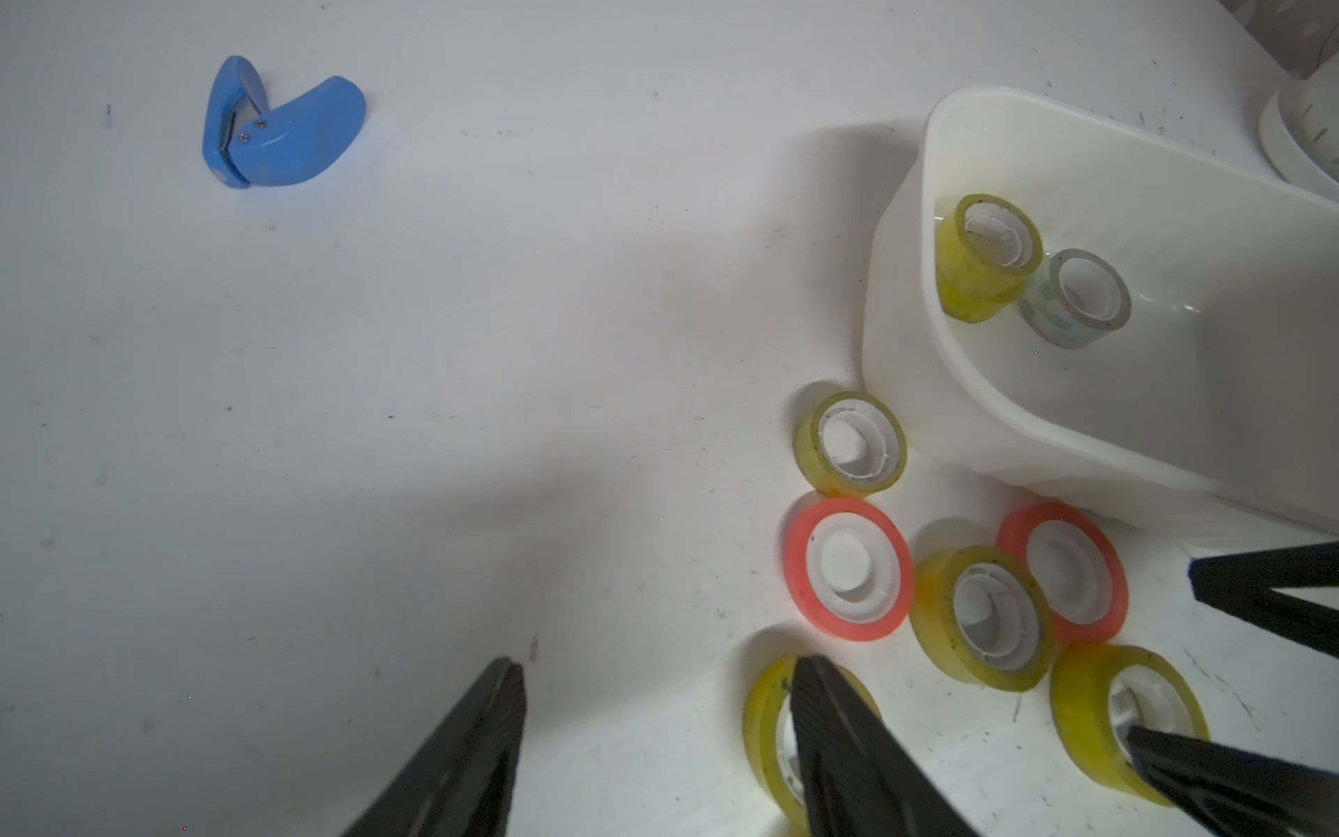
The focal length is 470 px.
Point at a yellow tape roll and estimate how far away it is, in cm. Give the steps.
Location: (1155, 695)
Edges: (1088, 775), (1158, 655)
Size in pixels = sqrt((1158 - 1088)^2 + (775 - 655)^2) = 139 px
True size: about 5.2 cm
Depth = focal length * true size / size in pixels = 470 * 5.2 / 139 = 17.6 cm
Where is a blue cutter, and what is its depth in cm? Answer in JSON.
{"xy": [267, 146], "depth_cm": 20.1}
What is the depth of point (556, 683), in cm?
16.6
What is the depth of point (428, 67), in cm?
26.0
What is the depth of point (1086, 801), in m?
0.179
